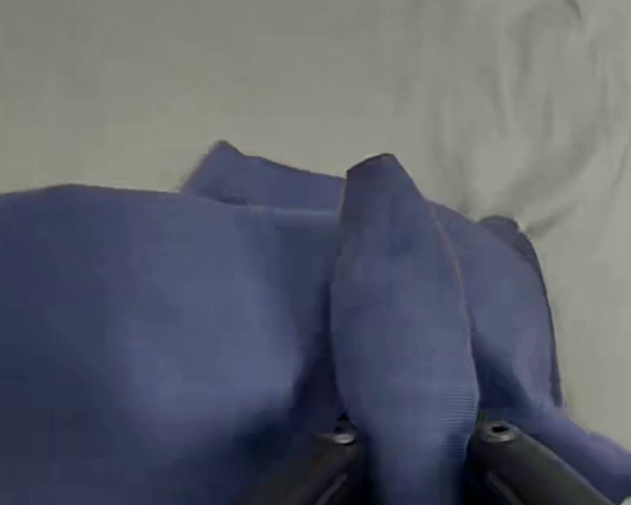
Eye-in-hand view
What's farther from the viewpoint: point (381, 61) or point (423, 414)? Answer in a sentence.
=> As for point (381, 61) and point (423, 414), the farther away is point (381, 61).
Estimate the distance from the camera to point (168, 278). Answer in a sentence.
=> The depth at point (168, 278) is 4.9 inches.
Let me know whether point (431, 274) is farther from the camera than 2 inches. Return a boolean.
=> True
